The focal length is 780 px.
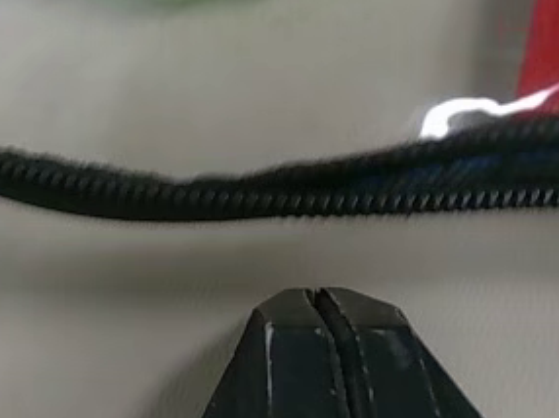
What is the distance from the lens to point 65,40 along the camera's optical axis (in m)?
0.125

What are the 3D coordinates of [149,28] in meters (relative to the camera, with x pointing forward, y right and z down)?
(0.126, -0.021, -0.029)

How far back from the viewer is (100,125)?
0.378 feet

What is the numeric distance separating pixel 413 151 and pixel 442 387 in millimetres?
31

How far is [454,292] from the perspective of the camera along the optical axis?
9.7 cm

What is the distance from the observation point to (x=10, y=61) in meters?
0.122

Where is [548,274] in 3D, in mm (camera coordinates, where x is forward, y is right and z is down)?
(99, 34, 8)

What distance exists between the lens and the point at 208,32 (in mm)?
125

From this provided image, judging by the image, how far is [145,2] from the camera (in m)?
0.128

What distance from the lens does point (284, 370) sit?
0.228 ft

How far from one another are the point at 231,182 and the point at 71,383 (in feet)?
0.104

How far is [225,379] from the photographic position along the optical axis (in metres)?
0.076

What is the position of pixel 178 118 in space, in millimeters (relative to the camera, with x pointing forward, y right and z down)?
(116, -15, -13)

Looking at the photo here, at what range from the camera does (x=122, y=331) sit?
0.316 feet

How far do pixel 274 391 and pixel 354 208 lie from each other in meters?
0.032

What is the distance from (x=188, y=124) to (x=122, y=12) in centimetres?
2.6

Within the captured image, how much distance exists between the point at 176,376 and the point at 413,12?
7.0 cm
